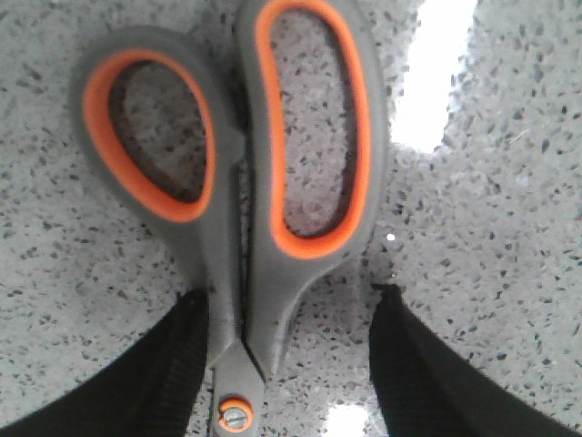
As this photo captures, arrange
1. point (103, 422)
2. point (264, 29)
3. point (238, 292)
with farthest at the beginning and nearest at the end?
point (238, 292)
point (264, 29)
point (103, 422)

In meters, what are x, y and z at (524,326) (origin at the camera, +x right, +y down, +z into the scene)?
(0.069, 0.038, 0.135)

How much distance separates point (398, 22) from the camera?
0.375 ft

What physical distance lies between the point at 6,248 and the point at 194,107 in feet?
0.24

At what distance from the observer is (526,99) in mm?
117

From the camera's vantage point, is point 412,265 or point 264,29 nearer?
point 264,29

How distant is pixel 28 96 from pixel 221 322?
8.3 cm

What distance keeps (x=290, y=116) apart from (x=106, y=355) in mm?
97

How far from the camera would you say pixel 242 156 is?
0.12 meters

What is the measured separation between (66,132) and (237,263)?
6.0cm

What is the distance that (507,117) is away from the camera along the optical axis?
119 millimetres

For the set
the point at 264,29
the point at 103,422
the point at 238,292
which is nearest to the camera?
the point at 103,422

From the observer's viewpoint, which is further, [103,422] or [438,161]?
[438,161]

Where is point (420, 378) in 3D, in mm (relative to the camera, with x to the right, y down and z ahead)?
(23, 32, 82)

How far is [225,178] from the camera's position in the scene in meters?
0.12

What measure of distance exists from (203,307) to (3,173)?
0.244 ft

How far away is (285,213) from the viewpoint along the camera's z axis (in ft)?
0.43

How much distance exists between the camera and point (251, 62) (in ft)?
0.36

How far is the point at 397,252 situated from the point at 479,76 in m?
0.05

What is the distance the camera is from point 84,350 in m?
0.14

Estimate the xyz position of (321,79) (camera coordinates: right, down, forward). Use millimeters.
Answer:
(8, -32, 120)

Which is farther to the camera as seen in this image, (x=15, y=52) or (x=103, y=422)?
(x=15, y=52)

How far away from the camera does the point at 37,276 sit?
0.14m
